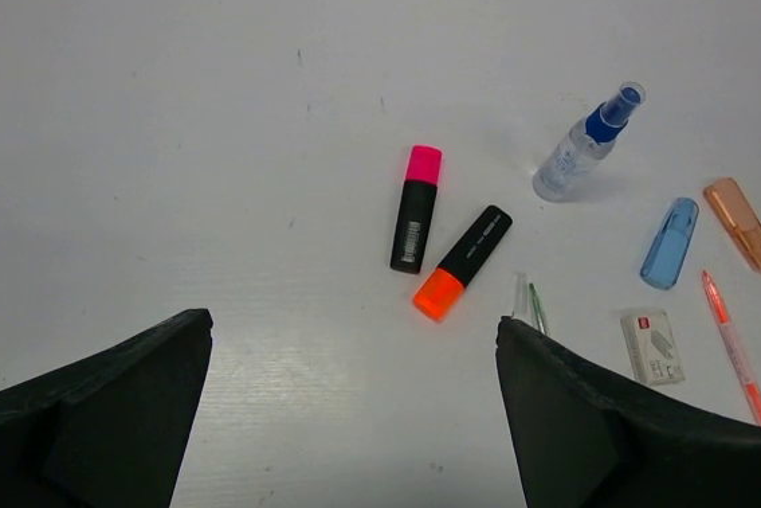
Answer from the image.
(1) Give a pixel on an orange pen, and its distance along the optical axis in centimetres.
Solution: (x=734, y=354), 40.8 cm
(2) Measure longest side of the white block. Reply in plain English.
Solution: 5.6 cm.
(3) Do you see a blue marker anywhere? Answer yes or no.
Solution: Yes.
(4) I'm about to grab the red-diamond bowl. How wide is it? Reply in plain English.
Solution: I can't tell, because I don't see any red-diamond bowl.
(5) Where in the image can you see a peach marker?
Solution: (x=740, y=222)
